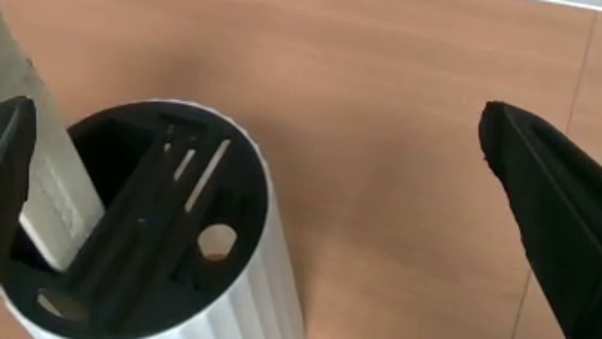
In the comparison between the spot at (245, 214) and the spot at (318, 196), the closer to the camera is the spot at (245, 214).
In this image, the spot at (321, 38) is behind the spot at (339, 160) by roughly 11.9 cm.
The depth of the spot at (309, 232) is 53.6 cm.
